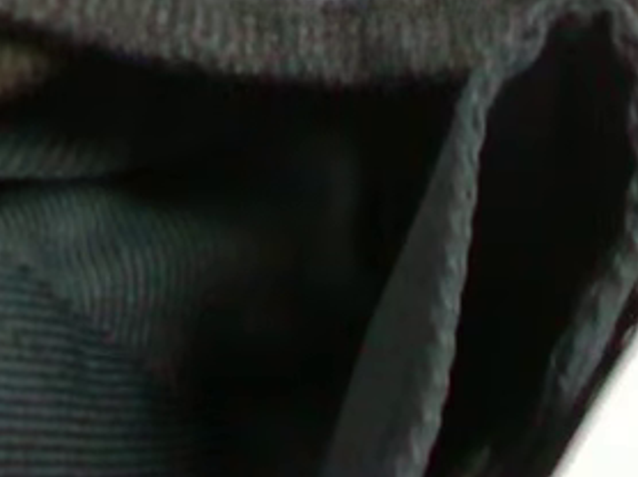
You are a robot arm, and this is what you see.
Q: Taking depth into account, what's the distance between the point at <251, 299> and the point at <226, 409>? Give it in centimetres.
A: 1.1 cm
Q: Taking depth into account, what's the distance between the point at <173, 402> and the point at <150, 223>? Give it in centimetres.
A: 1.8 cm
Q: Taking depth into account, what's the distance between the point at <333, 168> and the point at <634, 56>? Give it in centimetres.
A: 4.1 cm
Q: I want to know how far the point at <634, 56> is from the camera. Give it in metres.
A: 0.107 m
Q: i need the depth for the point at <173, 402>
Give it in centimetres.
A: 12.7 cm
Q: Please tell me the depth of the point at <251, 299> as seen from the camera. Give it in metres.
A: 0.135 m
